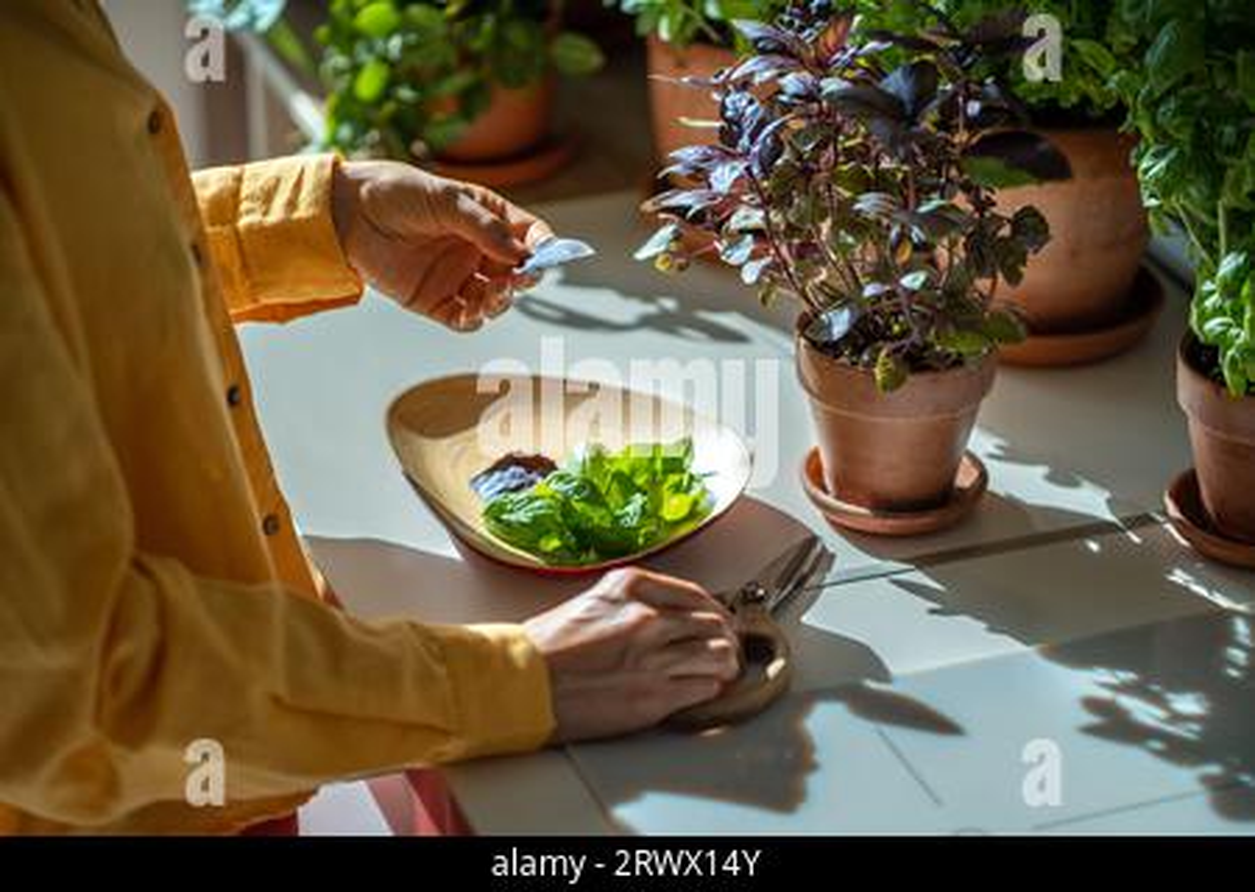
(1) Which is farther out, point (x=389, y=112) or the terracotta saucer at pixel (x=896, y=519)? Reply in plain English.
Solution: Point (x=389, y=112) is deeper.
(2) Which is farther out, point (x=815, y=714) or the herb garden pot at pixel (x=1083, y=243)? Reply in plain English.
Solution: The herb garden pot at pixel (x=1083, y=243) is deeper.
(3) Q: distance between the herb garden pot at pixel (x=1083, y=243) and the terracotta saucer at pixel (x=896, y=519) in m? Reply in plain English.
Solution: About 0.31 metres, straight-line.
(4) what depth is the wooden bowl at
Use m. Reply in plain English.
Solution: I'd say 2.41 metres.
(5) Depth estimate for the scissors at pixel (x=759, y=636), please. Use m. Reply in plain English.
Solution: Close to 2.19 metres.
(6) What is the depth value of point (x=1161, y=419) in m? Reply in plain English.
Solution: I'd estimate 2.47 metres.
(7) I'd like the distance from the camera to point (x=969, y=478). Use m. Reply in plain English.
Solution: That's 2.35 metres.
